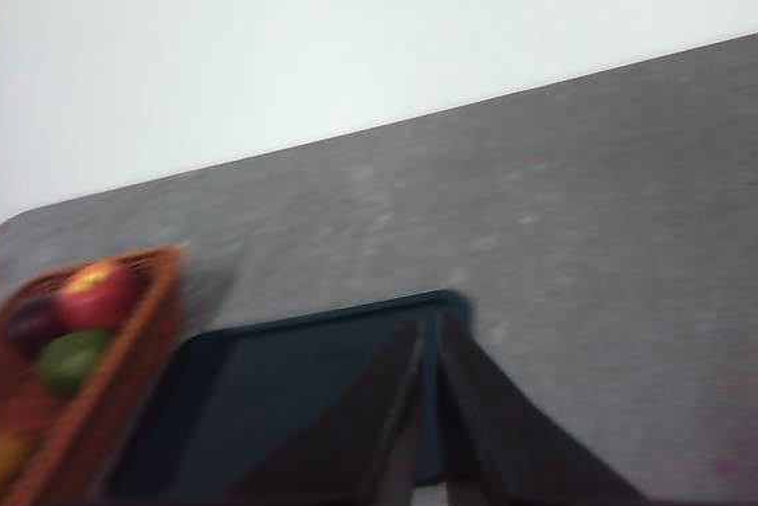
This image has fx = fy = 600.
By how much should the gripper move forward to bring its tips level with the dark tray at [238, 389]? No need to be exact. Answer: It's 11 inches.
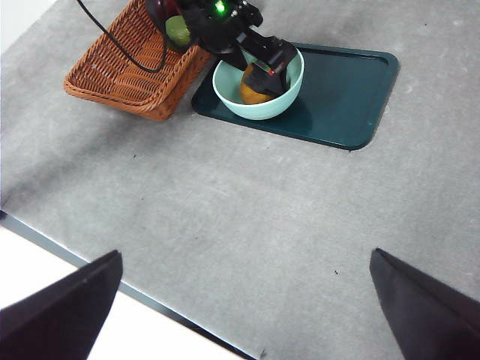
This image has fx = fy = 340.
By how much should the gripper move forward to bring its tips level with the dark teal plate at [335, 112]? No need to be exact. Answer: It's 13 inches.
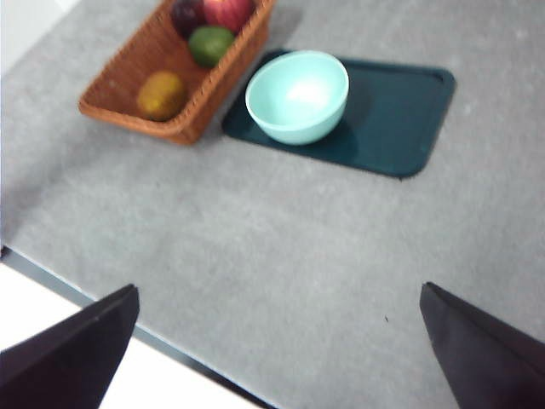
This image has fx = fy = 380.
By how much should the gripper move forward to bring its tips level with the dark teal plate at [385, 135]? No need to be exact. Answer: It's 13 inches.
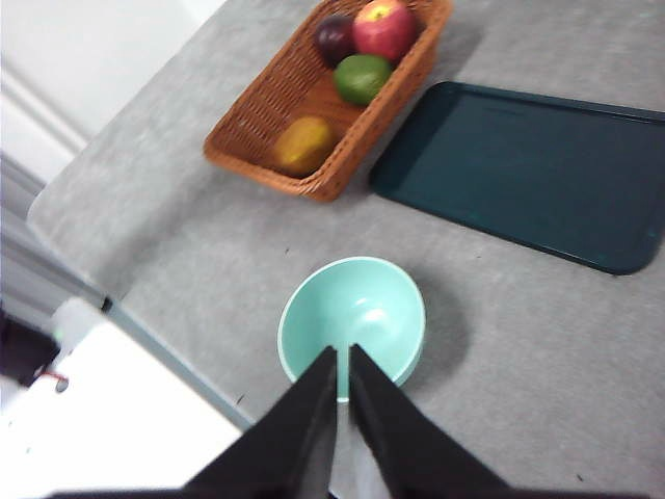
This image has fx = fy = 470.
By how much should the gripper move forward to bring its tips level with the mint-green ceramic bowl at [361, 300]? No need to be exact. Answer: It's 10 inches.
